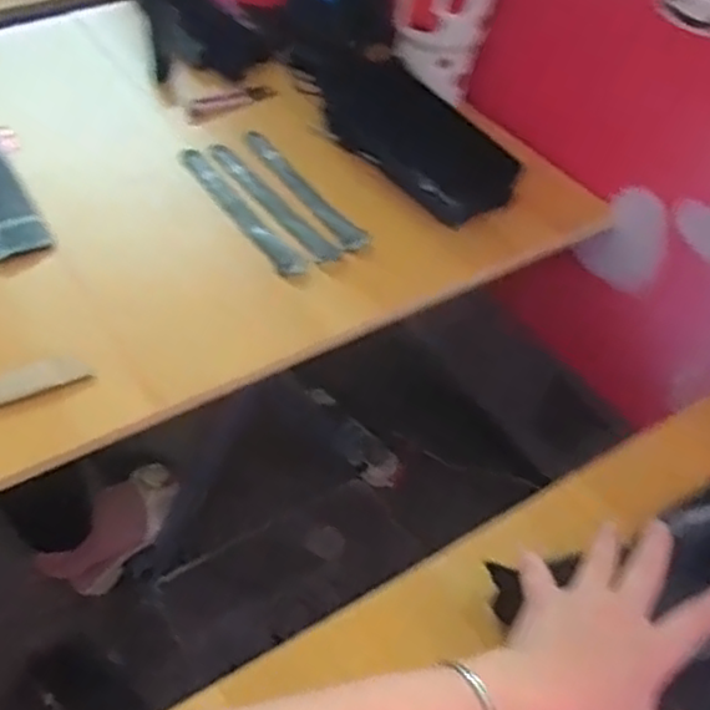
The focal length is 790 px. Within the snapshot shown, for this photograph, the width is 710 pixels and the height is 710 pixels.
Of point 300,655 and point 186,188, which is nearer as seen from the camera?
point 300,655

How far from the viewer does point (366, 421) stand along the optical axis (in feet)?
4.019

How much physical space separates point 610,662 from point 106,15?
0.887 metres

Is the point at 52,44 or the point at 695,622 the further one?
the point at 52,44

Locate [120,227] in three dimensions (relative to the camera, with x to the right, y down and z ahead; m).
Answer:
(-0.198, -0.106, 0.655)

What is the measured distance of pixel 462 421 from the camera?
124.8 centimetres

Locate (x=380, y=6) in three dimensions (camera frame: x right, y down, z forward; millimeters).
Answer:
(23, -368, 871)

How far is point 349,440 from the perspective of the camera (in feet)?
3.745

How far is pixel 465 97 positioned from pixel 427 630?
589mm

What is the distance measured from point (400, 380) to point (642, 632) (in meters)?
0.805

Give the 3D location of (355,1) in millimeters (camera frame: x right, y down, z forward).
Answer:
(-3, -373, 867)

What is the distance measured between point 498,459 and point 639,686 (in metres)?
0.837

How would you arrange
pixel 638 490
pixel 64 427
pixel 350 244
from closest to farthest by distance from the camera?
1. pixel 64 427
2. pixel 638 490
3. pixel 350 244

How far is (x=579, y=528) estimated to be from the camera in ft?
1.800

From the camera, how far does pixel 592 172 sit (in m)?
0.812

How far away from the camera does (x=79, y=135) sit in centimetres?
74.5

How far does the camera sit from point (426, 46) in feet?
2.639

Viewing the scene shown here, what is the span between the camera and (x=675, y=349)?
79.1cm

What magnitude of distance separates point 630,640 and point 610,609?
19 mm

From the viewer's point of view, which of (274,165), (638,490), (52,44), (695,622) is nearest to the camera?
(695,622)

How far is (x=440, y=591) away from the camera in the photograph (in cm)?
51.5

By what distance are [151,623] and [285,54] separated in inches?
28.24

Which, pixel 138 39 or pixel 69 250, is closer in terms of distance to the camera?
pixel 69 250
